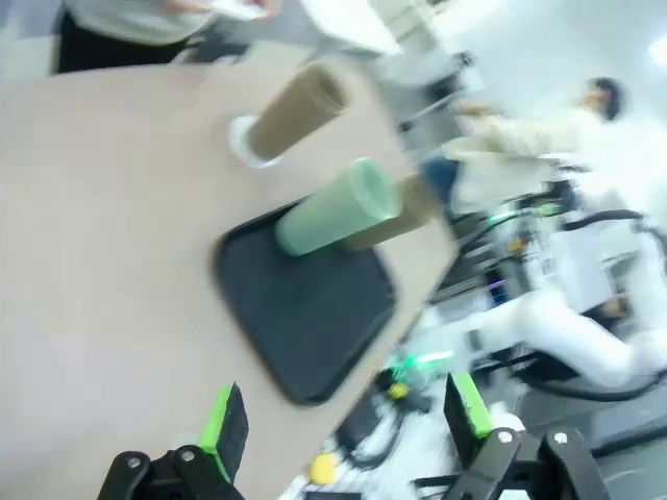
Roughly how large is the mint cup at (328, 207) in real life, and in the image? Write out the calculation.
Real size ~ 17.6 cm
Edges: (277, 229), (390, 182)
Apparent size = sqrt((390 - 277)**2 + (229 - 182)**2) = 122 px
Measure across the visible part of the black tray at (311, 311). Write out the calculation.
Real size ~ 26.2 cm
Edges: (261, 217), (355, 362)
Apparent size = sqrt((355 - 261)**2 + (362 - 217)**2) = 173 px
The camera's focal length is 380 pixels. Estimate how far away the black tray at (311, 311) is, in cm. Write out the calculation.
Distance from the camera = focal length * real size / apparent size = 380 * 26.2 / 173 = 57.5 cm
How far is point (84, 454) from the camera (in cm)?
25.8
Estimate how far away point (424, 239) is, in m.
0.92
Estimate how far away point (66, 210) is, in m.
0.33
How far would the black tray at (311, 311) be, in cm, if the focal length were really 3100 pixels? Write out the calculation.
Distance from the camera = focal length * real size / apparent size = 3100 * 26.2 / 173 = 469.5 cm
